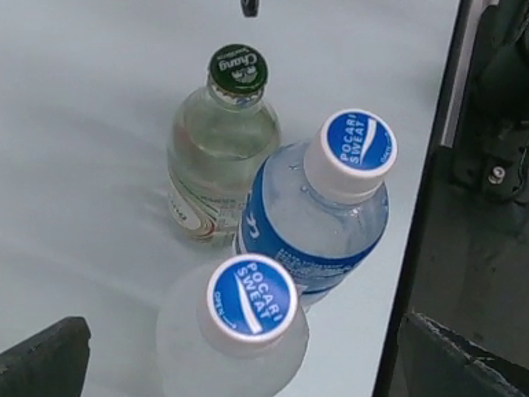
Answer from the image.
Tell me the width of the green cap in the real world. Give it in centimetres. Return JSON. -> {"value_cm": 2.6}
Estimate the distance between the camera and the beverage near [224, 131]. Give it in centimetres. Return JSON. -> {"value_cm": 26.4}
Estimate how far from the lens the green cap is. Give it in centimetres. Return JSON. -> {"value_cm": 24.2}
